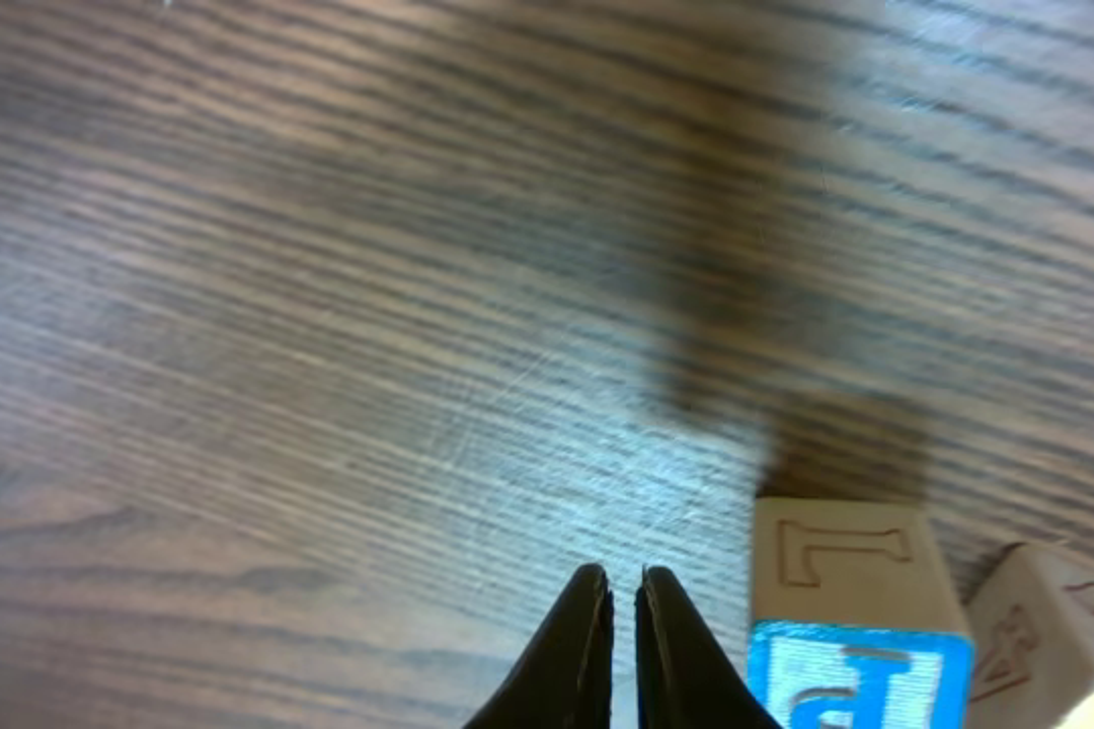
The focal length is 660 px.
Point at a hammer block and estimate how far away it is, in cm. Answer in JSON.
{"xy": [862, 644], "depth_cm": 8.8}
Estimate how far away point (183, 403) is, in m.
0.135
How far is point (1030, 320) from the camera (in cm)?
9.8
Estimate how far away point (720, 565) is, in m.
0.126
